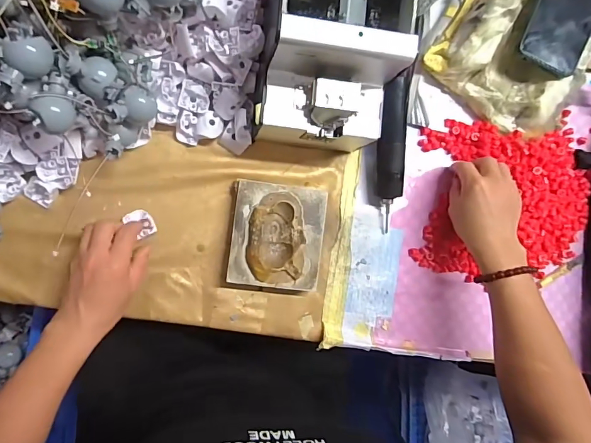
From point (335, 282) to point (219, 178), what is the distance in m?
0.189

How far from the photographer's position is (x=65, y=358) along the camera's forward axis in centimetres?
35.7

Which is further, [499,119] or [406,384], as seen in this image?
[406,384]

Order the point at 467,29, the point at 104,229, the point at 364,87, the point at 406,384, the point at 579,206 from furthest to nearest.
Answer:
the point at 406,384 → the point at 579,206 → the point at 467,29 → the point at 364,87 → the point at 104,229

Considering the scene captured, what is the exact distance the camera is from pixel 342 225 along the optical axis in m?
0.493

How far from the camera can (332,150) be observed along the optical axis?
494mm

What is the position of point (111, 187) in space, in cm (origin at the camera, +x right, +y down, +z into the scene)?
(-20.8, -3.9, 43.3)

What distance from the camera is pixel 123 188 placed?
438 millimetres

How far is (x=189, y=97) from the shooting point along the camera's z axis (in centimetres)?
43.5

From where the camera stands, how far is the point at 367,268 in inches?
19.86

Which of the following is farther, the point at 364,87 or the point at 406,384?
the point at 406,384

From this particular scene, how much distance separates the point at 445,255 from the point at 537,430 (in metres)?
0.201

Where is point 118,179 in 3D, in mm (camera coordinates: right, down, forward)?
(-201, -47, 436)

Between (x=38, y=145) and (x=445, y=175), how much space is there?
1.555ft

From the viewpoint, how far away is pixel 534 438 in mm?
402

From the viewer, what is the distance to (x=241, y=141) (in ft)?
1.455

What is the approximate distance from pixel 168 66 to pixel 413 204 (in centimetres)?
33.8

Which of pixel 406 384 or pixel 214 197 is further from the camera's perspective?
pixel 406 384

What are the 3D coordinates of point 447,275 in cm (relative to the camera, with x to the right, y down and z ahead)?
(19.5, 7.0, 53.5)

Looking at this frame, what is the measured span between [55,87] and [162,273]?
21.8 cm

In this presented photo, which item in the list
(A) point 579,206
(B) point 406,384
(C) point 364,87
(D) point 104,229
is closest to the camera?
(D) point 104,229

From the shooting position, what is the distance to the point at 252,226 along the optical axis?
0.439 meters

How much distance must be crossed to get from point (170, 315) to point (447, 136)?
0.407m
